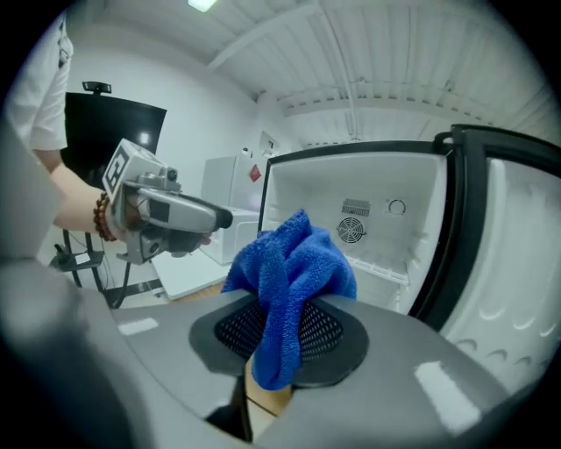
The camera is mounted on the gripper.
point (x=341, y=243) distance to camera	16 inches.
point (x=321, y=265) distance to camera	3 inches.
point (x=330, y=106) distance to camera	67 inches.
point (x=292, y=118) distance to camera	87 inches.
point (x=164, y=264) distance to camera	18 inches.
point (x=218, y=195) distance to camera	50 inches.
